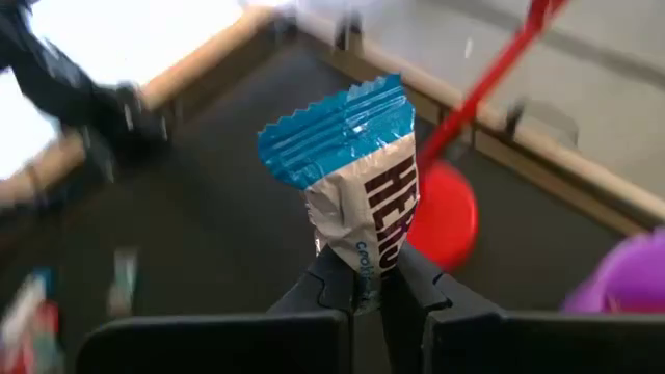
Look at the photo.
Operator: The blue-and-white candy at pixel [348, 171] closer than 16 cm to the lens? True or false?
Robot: True
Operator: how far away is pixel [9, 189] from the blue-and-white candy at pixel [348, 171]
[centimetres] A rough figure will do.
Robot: Roughly 78 cm
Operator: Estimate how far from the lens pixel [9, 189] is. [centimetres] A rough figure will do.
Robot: Roughly 59 cm
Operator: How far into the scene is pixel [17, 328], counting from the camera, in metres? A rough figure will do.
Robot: Roughly 0.45 m
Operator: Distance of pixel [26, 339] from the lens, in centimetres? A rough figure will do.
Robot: Roughly 44 cm
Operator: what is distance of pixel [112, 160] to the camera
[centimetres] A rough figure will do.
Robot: Roughly 56 cm
